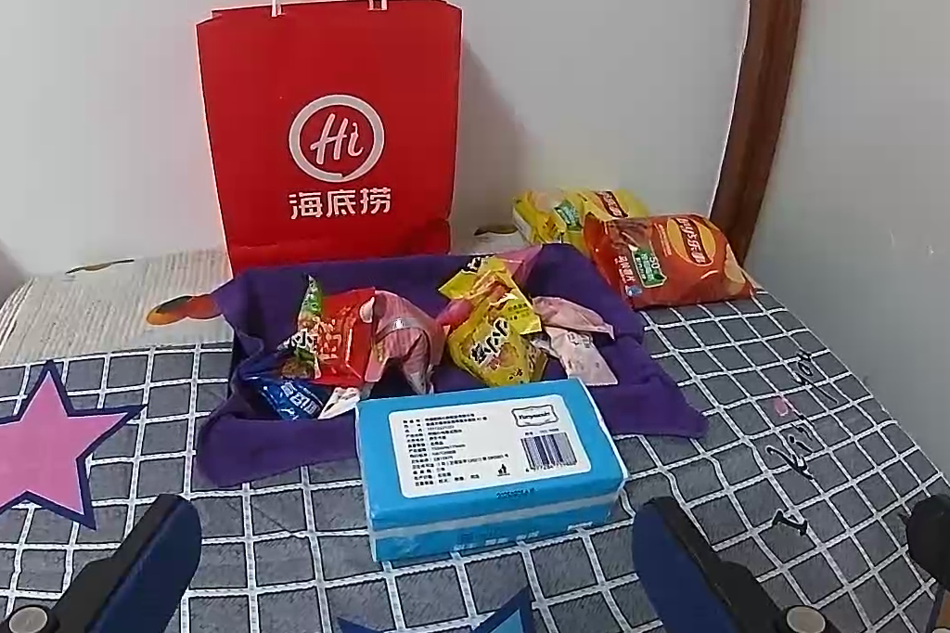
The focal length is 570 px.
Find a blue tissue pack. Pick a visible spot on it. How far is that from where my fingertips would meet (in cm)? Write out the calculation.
Where the fingertips would meet: pixel (413, 492), depth ≈ 13.1 cm
Blue tissue pack: pixel (500, 463), depth ≈ 32.1 cm
Ahead = object depth − fingertip depth = 32.1 − 13.1 = 19.0 cm
Right of the fingertips ≈ 4.9 cm
Down from the fingertips ≈ 3.4 cm
Total distance = √(ahead² + right² + down²) = √(19.0² + 4.9² + 3.4²) = 19.9 cm
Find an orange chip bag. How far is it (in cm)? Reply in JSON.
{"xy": [665, 258], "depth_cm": 53.9}
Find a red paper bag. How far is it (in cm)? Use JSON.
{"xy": [330, 103], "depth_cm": 45.1}
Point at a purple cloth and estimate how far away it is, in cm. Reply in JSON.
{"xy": [242, 443], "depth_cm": 36.7}
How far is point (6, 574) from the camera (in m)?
0.29
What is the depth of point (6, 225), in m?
0.54
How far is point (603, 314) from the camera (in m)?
0.49
